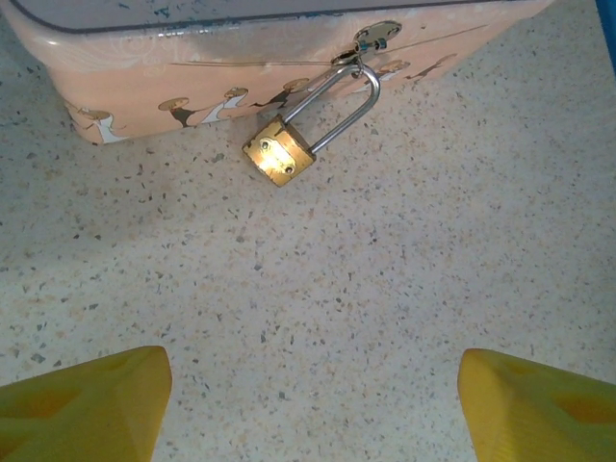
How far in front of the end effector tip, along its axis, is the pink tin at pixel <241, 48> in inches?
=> About 3.1 inches
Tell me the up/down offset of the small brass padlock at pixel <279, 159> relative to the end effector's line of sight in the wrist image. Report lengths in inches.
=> 0.7 inches up
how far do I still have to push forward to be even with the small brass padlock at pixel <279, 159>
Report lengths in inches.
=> About 4.7 inches
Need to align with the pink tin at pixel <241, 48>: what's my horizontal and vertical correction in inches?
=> 1.0 inches to the left / 2.8 inches up
